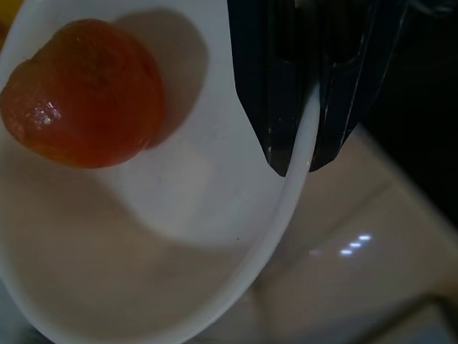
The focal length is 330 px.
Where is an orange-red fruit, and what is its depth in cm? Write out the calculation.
Position in the image: (83, 92)
Edge pixels: (32, 150), (147, 49)
Apparent span = sqrt((147 - 32)^2 + (150 - 49)^2) = 153 px
Real span: about 5.6 cm
Depth = focal length * real span / apparent span = 330 * 5.6 / 153 = 12.1 cm
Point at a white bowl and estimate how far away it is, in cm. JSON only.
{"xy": [125, 269], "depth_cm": 13.6}
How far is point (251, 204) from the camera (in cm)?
12.1
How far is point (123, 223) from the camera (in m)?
0.154
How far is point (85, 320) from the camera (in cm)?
11.0
